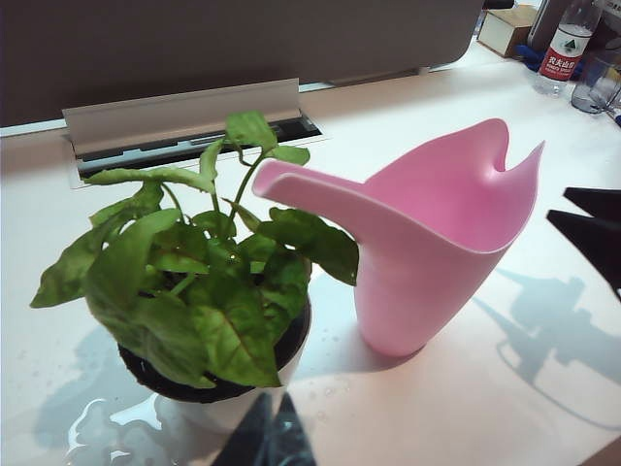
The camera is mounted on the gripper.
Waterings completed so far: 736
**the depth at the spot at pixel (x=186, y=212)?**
0.591 metres

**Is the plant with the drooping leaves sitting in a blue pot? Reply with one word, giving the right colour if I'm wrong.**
White

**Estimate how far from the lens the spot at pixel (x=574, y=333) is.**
0.509 metres

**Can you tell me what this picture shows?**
A leafy green potted plant stands on a white table beside a pink watering can, with some water spilled near the pot and a bottle in the far corner.

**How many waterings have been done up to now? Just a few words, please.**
736 waterings

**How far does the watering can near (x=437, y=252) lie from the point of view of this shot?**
0.297 metres

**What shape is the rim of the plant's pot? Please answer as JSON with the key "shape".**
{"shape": "round"}

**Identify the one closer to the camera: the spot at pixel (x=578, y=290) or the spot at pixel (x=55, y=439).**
The spot at pixel (x=55, y=439)

